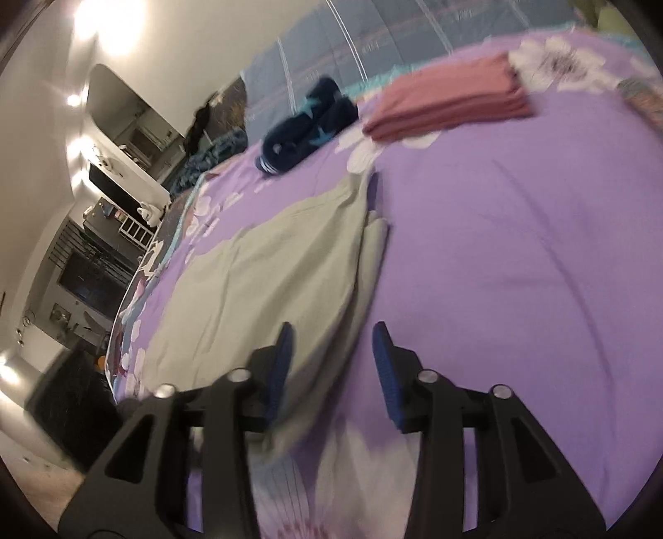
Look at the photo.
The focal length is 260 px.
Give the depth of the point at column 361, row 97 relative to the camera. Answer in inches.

approx. 25.6 in

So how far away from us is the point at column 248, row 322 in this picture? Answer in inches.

approx. 9.6 in

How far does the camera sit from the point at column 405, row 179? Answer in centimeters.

approx. 20.6 cm

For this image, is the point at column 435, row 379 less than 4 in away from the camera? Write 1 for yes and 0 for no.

1

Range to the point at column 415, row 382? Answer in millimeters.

approx. 74 mm

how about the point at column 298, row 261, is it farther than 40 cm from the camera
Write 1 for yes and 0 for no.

0

